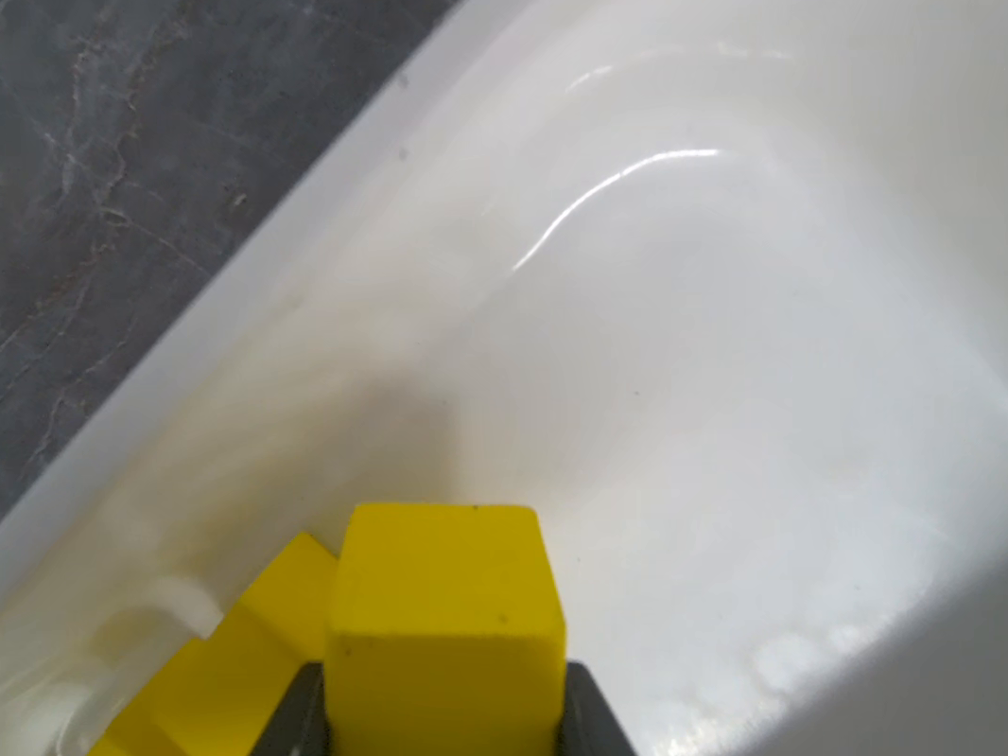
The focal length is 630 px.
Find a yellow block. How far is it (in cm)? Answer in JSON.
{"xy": [444, 661], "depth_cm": 7.8}
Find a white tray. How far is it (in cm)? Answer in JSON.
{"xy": [810, 252], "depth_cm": 10.8}
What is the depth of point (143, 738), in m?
0.11
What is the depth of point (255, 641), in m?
0.12
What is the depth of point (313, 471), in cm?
13.2
